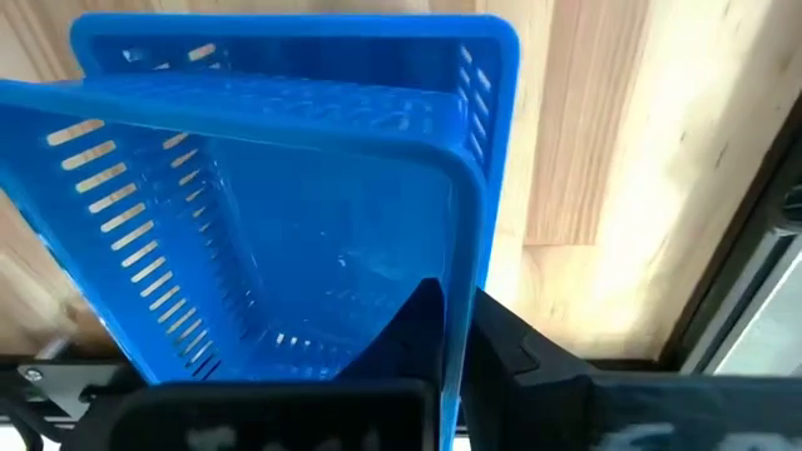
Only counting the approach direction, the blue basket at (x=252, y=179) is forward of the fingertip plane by seven centimetres.
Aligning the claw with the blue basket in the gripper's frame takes eight centimetres left and two centimetres up.
